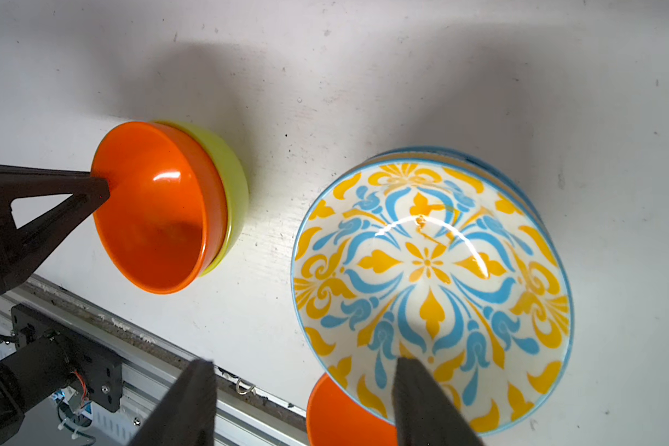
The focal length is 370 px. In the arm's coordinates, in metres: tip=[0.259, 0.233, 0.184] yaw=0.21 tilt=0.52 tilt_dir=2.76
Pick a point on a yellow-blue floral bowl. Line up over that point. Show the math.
Yellow-blue floral bowl: at (430, 275)
Going straight down, the gripper lands at: (400, 228)
Gap right in the image ≈ 0.018 m
Gap up in the image ≈ -0.023 m
Image right, in the arm's axes = (cos(yaw), sin(yaw)) = (cos(0.21), sin(0.21)) = (0.978, 0.208)
Image up, in the arm's axes = (-sin(yaw), cos(yaw)) = (-0.208, 0.978)
Move = gap right × image right + gap up × image up = 0.018 × (0.978, 0.208) + (-0.023) × (-0.208, 0.978) = (0.022, -0.019) m
Target = tip + move = (0.259, 0.233) + (0.022, -0.019) = (0.281, 0.214) m
Length of the move = √(0.022² + (-0.019)²) = 0.029 m
Lined up to begin with (within 0.02 m)? 0.029 ≥ 0.02, so no
